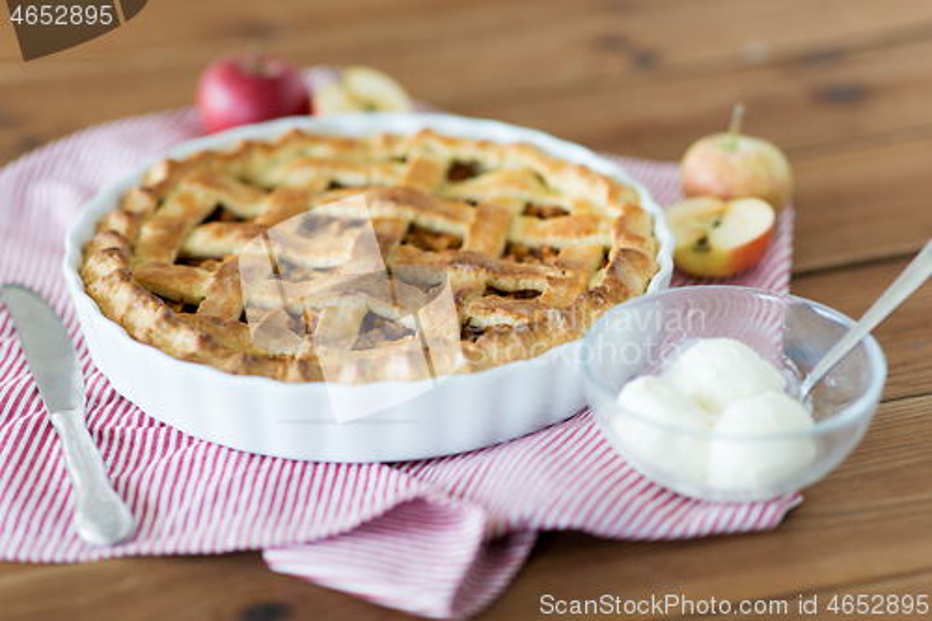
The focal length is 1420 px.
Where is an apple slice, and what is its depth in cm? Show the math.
Pixel: (720, 234)
Opposite edges: (675, 239), (772, 226)
Size in pixels = sqrt((772 - 675)^2 + (239 - 226)^2) = 98 px
Actual size: about 4.9 cm
Depth = focal length * actual size / size in pixels = 1420 * 4.9 / 98 = 71.0 cm
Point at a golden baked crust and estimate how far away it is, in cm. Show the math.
Pixel: (422, 226)
Opposite edges: (81, 271), (651, 248)
Size in pixels = sqrt((651 - 81)^2 + (271 - 248)^2) = 570 px
Actual size: about 26.7 cm
Depth = focal length * actual size / size in pixels = 1420 * 26.7 / 570 = 66.5 cm
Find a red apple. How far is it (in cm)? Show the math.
Pixel: (250, 92)
Opposite edges: (198, 97), (304, 86)
Size in pixels = sqrt((304 - 198)^2 + (97 - 86)^2) = 107 px
Actual size: about 6.5 cm
Depth = focal length * actual size / size in pixels = 1420 * 6.5 / 107 = 86.3 cm
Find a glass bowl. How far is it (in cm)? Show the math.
Pixel: (770, 340)
Opposite edges: (584, 373), (875, 403)
Size in pixels = sqrt((875 - 584)^2 + (403 - 373)^2) = 293 px
Actual size: about 11.9 cm
Depth = focal length * actual size / size in pixels = 1420 * 11.9 / 293 = 57.7 cm
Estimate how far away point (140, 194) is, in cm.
70.6
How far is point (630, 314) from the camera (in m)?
0.602
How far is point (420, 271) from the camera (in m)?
0.651
